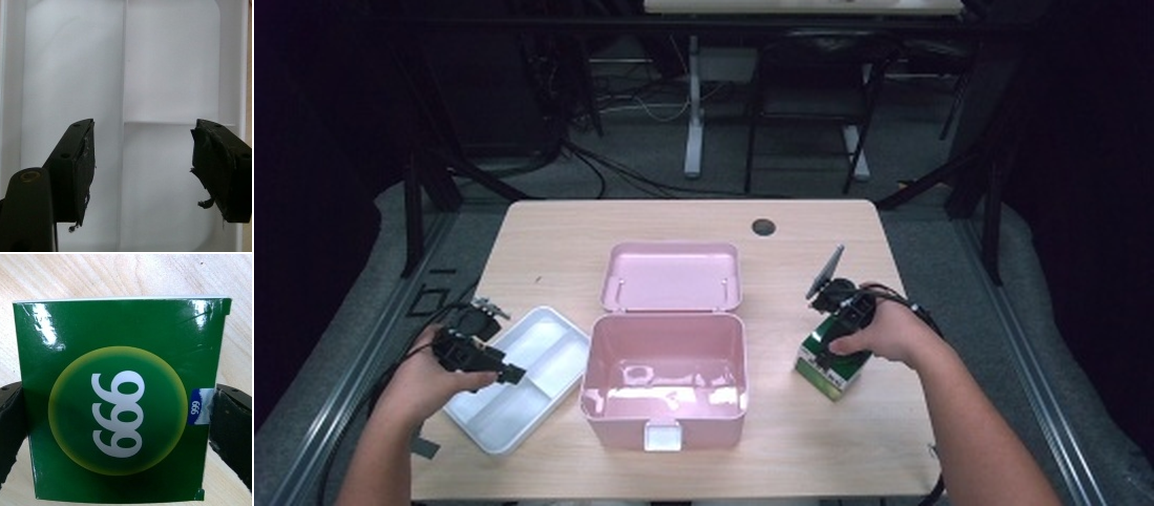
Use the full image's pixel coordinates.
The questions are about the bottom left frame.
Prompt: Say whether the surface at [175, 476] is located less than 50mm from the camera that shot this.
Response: nope

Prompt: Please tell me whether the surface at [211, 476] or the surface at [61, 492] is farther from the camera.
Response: the surface at [211, 476]

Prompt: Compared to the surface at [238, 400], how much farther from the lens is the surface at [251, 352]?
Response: 89mm

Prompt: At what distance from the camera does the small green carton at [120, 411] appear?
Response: 87mm

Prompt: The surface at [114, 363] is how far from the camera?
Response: 82mm

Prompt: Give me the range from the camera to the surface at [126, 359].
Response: 82mm

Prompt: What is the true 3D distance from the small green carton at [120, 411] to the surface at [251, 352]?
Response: 126mm

